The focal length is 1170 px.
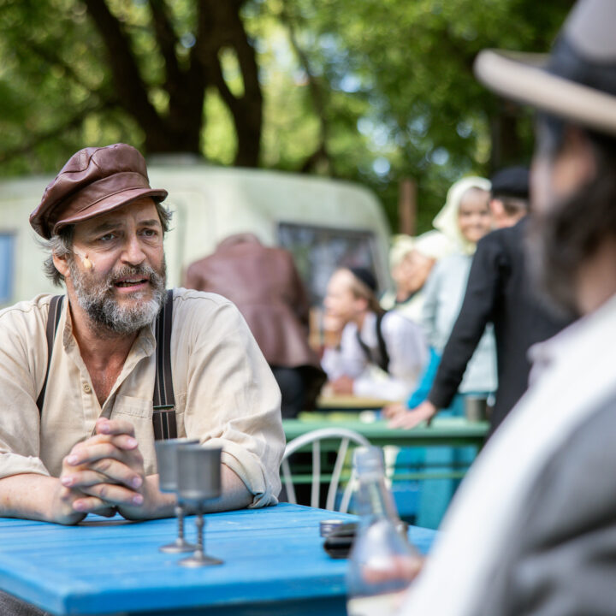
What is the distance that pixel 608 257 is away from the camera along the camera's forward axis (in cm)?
126

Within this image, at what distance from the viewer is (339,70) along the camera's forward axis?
15484 mm

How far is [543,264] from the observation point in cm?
133

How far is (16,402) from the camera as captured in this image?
283cm

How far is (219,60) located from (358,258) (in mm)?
3078

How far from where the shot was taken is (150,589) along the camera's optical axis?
1.80 metres

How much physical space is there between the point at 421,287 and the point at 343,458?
352cm

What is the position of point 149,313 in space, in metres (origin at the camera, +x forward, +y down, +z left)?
(2.95, 0.01, 0.40)

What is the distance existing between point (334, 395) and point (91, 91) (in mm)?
8088

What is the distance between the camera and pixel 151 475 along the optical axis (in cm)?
274

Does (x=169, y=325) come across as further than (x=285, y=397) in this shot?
No

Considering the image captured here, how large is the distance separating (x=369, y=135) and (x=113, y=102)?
4.25 meters

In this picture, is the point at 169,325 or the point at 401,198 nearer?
the point at 169,325

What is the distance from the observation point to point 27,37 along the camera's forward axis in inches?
545

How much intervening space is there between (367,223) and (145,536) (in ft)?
30.3

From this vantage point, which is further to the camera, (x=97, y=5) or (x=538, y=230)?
(x=97, y=5)

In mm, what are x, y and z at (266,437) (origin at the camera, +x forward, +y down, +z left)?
(2826, 314, 101)

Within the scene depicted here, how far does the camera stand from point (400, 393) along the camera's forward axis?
780 cm

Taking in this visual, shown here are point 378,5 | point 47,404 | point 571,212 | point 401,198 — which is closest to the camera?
point 571,212

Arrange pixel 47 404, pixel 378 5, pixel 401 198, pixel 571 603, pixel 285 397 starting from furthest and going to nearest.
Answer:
pixel 401 198 → pixel 378 5 → pixel 285 397 → pixel 47 404 → pixel 571 603

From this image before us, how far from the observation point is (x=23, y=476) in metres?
2.61

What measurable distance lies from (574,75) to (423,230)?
54.2 ft

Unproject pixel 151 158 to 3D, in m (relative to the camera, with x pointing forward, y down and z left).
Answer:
(11.81, -1.51, 1.59)
